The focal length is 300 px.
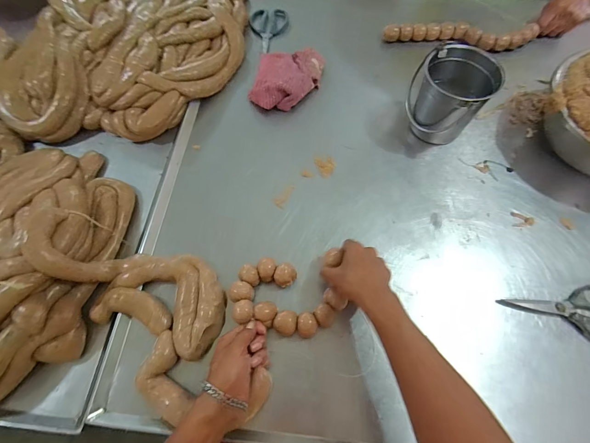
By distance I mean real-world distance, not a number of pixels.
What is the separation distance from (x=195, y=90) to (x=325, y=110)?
0.283 meters

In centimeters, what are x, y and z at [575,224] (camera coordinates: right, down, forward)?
(50.1, 0.6, 53.9)

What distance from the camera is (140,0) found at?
28.88 inches

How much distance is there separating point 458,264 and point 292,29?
676 mm

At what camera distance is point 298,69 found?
659 mm

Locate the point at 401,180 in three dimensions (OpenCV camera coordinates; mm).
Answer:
(210, -81, 594)

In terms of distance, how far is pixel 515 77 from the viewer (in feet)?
2.218

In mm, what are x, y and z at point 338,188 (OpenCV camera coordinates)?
(84, -63, 583)

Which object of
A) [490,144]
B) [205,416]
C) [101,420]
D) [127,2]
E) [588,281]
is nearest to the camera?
[205,416]

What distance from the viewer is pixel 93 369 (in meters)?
0.464

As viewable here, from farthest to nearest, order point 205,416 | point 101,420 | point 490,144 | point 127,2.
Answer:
1. point 127,2
2. point 490,144
3. point 101,420
4. point 205,416

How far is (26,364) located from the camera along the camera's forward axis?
1.488 feet

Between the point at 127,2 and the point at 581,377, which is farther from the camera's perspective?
the point at 127,2

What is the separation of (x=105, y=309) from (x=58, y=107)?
44.5 cm

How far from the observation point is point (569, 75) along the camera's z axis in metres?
0.534

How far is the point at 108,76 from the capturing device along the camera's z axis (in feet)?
2.033

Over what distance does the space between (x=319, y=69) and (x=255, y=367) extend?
0.618 metres

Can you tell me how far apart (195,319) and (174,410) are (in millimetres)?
120

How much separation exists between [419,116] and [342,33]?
352 millimetres

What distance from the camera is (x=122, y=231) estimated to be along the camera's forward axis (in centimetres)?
55.6

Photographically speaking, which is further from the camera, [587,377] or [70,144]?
[70,144]

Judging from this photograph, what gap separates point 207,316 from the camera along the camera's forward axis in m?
0.463

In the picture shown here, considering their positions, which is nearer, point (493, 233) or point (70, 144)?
point (493, 233)
